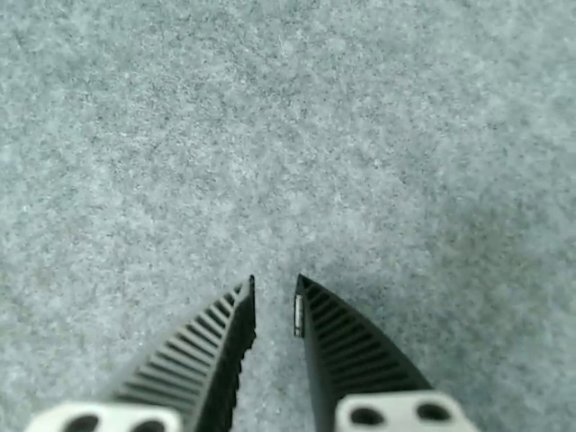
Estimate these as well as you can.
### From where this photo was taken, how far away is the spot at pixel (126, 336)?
Roughly 15.7cm.

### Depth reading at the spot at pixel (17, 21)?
Roughly 17.5cm.

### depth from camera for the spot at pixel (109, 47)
Roughly 17.3cm.

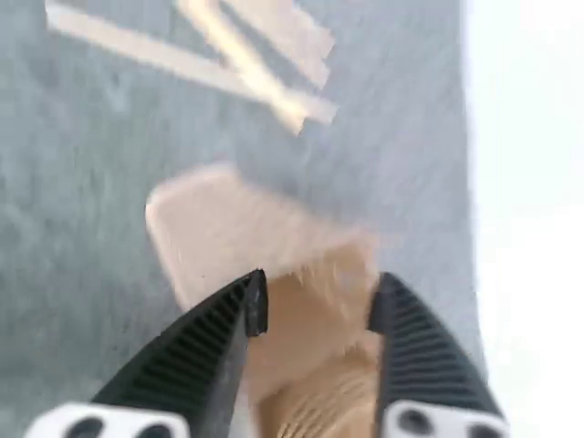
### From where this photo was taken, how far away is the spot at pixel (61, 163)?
Roughly 24.9cm.

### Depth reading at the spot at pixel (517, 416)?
Roughly 50.8cm.

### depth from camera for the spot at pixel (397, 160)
Roughly 38.4cm.

